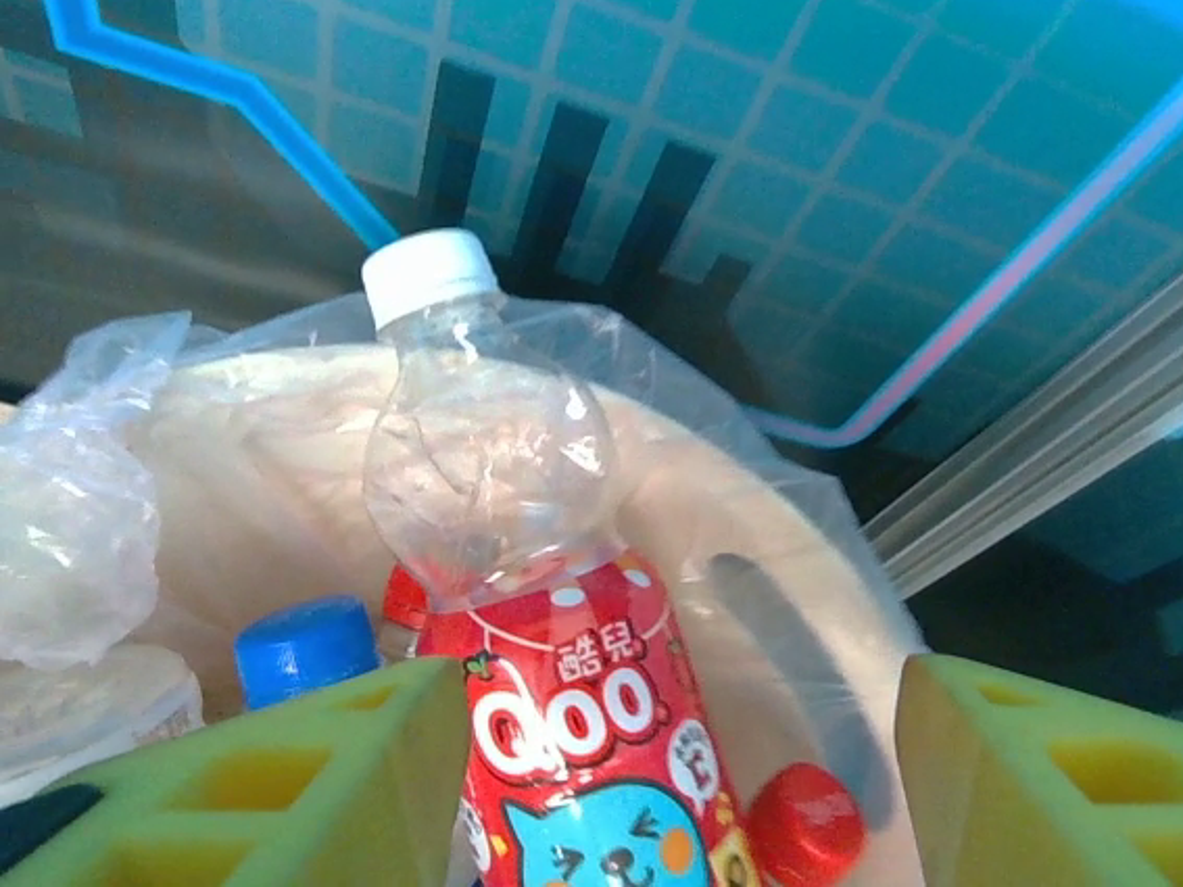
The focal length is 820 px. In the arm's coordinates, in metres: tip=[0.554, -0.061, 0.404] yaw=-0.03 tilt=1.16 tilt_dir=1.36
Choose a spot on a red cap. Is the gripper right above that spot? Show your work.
Red cap: at (804, 823)
Going straight down, the gripper lands at: (499, 845)
Gap right in the image ≈ 0.086 m
Gap up in the image ≈ 0.014 m
Image right, in the arm's axes = (cos(yaw), sin(yaw)) = (cos(-0.03), sin(-0.03)) = (1.000, -0.030)
Image up, in the arm's axes = (-sin(yaw), cos(yaw)) = (0.030, 1.000)
Move = gap right × image right + gap up × image up = 0.086 × (1.000, -0.030) + 0.014 × (0.030, 1.000) = (0.086, 0.011) m
Target = tip + move = (0.554, -0.061) + (0.086, 0.011) = (0.640, -0.050) m
Distance to move = √(0.086² + 0.011²) = 0.087 m
Lined up (within 0.02 m)? 0.087 ≥ 0.02, so no
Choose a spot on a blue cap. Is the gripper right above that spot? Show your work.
Blue cap: at (314, 645)
Going straight down, the gripper lands at: (499, 845)
Gap right in the image ≈ -0.046 m
Gap up in the image ≈ 0.042 m
Image right, in the arm's axes = (cos(yaw), sin(yaw)) = (cos(-0.03), sin(-0.03)) = (1.000, -0.030)
Image up, in the arm's axes = (-sin(yaw), cos(yaw)) = (0.030, 1.000)
Move = gap right × image right + gap up × image up = -0.046 × (1.000, -0.030) + 0.042 × (0.030, 1.000) = (-0.045, 0.043) m
Target = tip + move = (0.554, -0.061) + (-0.045, 0.043) = (0.509, -0.018) m
Distance to move = √((-0.045)² + 0.043²) = 0.062 m
Lined up (within 0.02 m)? 0.062 ≥ 0.02, so no
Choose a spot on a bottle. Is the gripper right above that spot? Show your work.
Bottle: at (595, 783)
Going straight down, the gripper lands at: (499, 845)
Gap right in the image ≈ 0.015 m
Gap up in the image ≈ 0.009 m
Image right, in the arm's axes = (cos(yaw), sin(yaw)) = (cos(-0.03), sin(-0.03)) = (1.000, -0.030)
Image up, in the arm's axes = (-sin(yaw), cos(yaw)) = (0.030, 1.000)
Move = gap right × image right + gap up × image up = 0.015 × (1.000, -0.030) + 0.009 × (0.030, 1.000) = (0.015, 0.009) m
Target = tip + move = (0.554, -0.061) + (0.015, 0.009) = (0.569, -0.052) m
Distance to move = √(0.015² + 0.009²) = 0.017 m
Lined up (within 0.02 m)? 0.017 < 0.02, so yes
